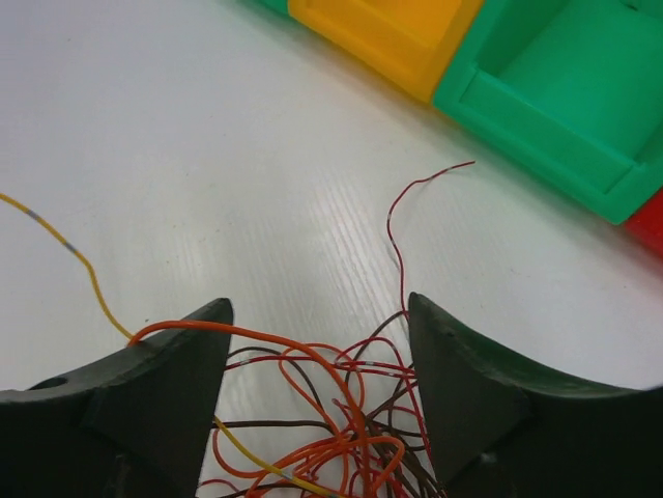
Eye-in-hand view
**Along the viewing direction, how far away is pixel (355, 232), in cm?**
Around 24.2 cm.

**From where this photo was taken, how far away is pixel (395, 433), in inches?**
Around 7.9 in.

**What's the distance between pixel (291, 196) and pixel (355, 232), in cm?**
Around 4.7 cm.

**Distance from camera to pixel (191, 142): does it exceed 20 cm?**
Yes.

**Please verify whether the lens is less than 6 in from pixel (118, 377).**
Yes.

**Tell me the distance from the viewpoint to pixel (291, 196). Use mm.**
Around 255 mm.

